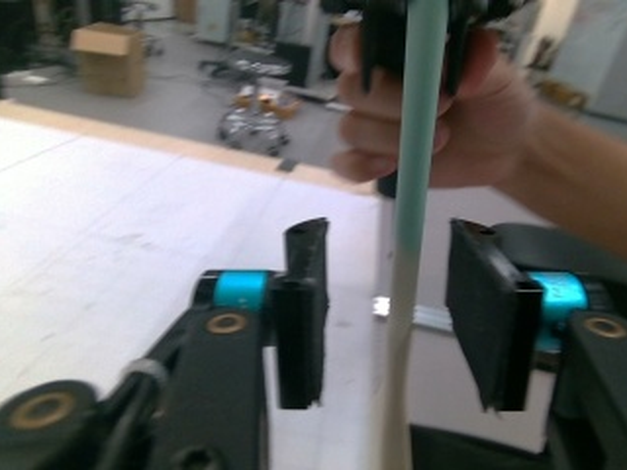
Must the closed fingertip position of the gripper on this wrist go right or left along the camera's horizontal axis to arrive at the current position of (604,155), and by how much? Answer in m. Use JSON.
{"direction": "right", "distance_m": 0.165}

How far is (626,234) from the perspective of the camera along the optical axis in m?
0.274

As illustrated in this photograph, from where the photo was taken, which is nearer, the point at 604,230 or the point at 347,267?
the point at 604,230

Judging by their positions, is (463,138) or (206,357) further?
(463,138)

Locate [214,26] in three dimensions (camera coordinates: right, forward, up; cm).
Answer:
(-96.5, 425.6, 205.6)

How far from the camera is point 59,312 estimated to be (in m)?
0.286

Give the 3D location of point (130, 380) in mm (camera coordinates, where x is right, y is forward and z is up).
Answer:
(-27, 65, -22)

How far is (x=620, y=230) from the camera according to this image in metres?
0.273

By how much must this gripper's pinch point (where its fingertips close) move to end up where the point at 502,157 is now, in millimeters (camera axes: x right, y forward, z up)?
(94, 133, 54)

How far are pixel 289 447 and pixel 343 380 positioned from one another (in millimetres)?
57

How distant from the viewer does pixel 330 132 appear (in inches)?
113.94

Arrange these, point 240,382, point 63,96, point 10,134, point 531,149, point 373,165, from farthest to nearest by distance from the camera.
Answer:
point 63,96
point 10,134
point 531,149
point 373,165
point 240,382

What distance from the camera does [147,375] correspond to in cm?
6.6

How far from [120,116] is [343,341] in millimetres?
2621

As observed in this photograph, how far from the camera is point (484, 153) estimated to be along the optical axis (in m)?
0.241

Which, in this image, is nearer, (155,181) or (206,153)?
(155,181)

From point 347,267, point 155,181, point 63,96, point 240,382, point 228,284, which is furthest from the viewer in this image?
point 63,96

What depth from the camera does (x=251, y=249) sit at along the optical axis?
15.03 inches

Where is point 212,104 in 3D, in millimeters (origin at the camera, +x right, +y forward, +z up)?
(-693, 3009, 904)

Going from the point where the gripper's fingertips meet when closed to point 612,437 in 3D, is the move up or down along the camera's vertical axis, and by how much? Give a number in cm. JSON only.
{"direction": "down", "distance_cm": 1.9}

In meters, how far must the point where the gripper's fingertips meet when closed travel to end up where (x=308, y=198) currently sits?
0.380

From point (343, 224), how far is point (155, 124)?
92.01 inches

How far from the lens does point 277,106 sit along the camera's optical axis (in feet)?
9.346

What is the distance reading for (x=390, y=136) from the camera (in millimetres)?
206

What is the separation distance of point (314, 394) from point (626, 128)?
4894 mm

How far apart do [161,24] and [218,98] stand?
2.021 metres
